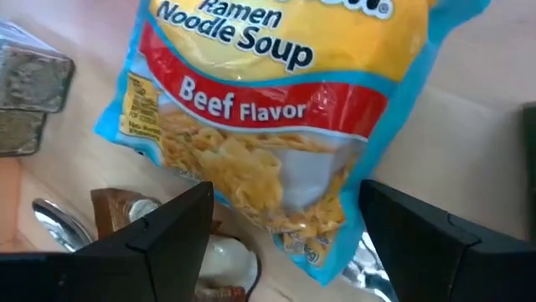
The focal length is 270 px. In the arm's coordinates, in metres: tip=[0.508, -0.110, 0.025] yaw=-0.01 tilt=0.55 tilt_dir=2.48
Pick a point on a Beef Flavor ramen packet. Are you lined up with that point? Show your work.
Beef Flavor ramen packet: at (270, 85)
Spot straight below the gripper: (292, 196)
Offset right in the image ≈ -0.001 m
Offset up in the image ≈ 0.041 m
Image right, in the arm's axes = (cos(yaw), sin(yaw)) = (cos(-0.01), sin(-0.01)) = (1.000, -0.010)
Image up, in the arm's axes = (-sin(yaw), cos(yaw)) = (0.010, 1.000)
Move = offset right × image right + offset up × image up = -0.001 × (1.000, -0.010) + 0.041 × (0.010, 1.000) = (-0.001, 0.041) m
Goal = tip + move = (0.508, -0.110) + (-0.001, 0.041) = (0.507, -0.069) m
Length of the move = √((-0.001)² + 0.041²) = 0.041 m
Lined up (within 0.02 m)? 0.041 ≥ 0.02, so no
